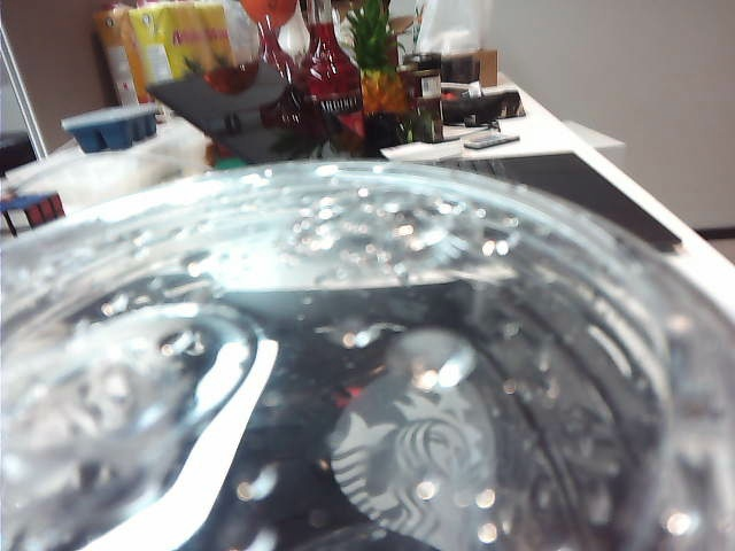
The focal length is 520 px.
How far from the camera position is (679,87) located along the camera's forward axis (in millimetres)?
1632

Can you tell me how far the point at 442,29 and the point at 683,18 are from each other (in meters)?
0.781

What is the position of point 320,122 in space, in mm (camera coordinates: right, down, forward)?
(-72, -198, 666)

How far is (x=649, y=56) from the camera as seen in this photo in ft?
5.217

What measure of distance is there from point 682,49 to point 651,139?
0.890 ft

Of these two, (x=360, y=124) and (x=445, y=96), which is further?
(x=445, y=96)

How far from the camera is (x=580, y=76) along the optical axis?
63.33 inches

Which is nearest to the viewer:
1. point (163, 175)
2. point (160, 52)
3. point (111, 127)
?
point (111, 127)

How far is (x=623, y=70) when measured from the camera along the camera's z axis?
5.264 feet

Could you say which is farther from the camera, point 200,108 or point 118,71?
point 118,71

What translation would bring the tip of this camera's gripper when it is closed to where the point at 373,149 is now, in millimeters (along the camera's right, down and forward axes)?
(5, -214, 627)

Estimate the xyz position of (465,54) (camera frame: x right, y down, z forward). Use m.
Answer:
(0.212, -0.533, 1.252)

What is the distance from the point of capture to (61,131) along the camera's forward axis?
25.93 inches

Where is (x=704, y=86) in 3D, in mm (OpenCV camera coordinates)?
(1021, -594, 1631)

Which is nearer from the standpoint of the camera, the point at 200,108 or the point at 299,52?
the point at 200,108

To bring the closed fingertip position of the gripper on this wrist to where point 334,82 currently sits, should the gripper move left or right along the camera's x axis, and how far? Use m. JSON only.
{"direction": "left", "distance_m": 0.044}

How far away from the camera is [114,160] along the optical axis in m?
0.537

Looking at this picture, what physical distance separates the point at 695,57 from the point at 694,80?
68 mm

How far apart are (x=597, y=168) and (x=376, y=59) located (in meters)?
0.366

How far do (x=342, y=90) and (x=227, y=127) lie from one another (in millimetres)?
298

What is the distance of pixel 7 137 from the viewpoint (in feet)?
3.812

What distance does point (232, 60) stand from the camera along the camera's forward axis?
78.0cm

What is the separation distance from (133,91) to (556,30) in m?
1.283

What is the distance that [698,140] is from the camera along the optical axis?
1.704m

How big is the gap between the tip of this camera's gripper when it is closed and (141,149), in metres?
0.559

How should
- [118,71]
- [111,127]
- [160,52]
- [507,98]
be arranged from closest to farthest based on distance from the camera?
[111,127], [160,52], [118,71], [507,98]
